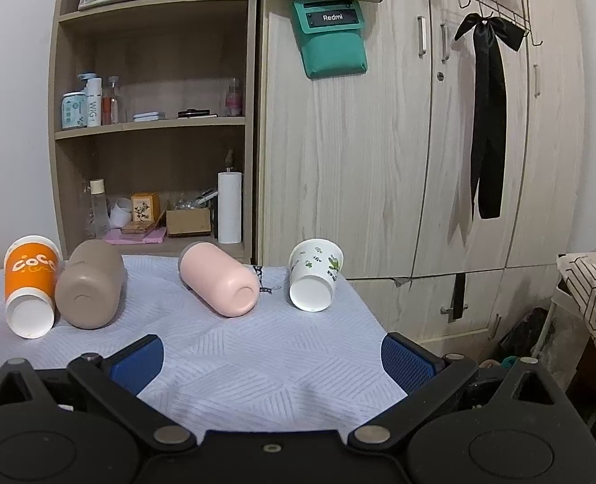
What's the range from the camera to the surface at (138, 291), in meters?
0.395 m
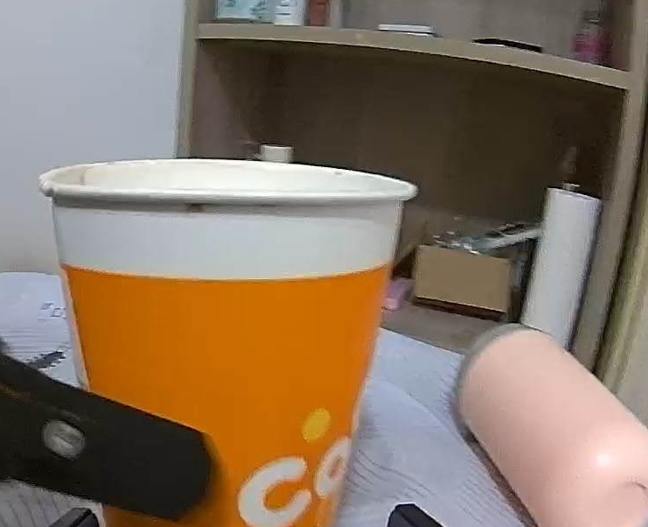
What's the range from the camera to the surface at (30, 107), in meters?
1.184 m
